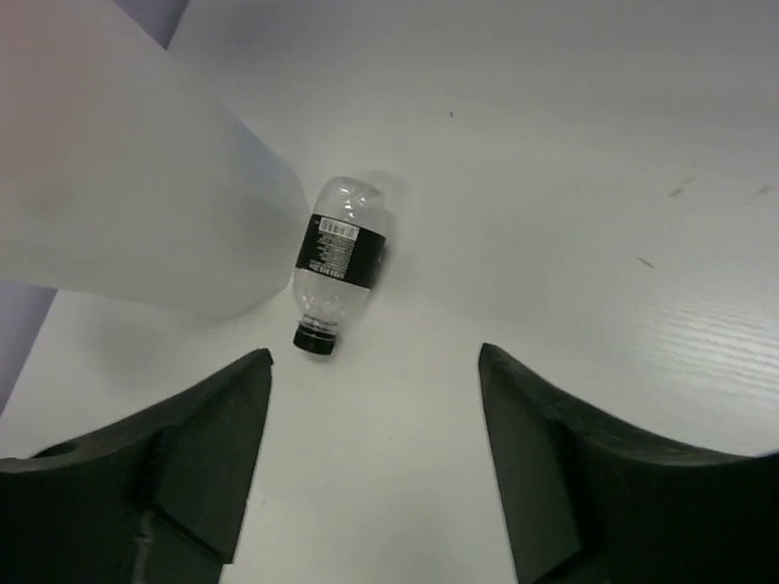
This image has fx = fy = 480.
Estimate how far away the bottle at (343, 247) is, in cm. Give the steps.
Real span ≈ 13.6 cm
Opposite edges: (309, 350), (365, 183)
Apparent span = √((365 - 309)² + (350 - 183)²) = 176 px
Depth = focal length × real span / apparent span = 480 × 13.6 / 176 = 37.1 cm
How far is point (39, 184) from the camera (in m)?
0.244
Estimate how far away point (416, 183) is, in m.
0.413
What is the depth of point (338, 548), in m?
0.349
